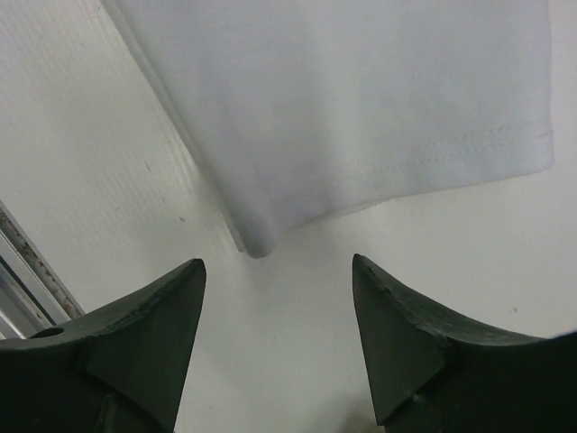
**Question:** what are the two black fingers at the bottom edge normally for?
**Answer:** gripping and picking things up

**Question:** If I'm looking through this camera, how far away is the spot at pixel (317, 189)? Report lengths in millimeters.
**Answer:** approximately 173 millimeters

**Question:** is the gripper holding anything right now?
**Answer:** No, the fingers are open with nothing between them.

**Question:** Say the depth of the spot at (361, 108). Report lengths in millimeters.
**Answer:** approximately 157 millimeters

**Question:** In three-dimensional space, how far apart are the spot at (361, 108) and the spot at pixel (489, 151)? Report lengths in millimeters.
**Answer:** approximately 66 millimeters

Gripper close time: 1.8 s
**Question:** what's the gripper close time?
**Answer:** 1.8 s

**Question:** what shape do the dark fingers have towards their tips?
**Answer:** They taper to narrow, slightly rounded points.

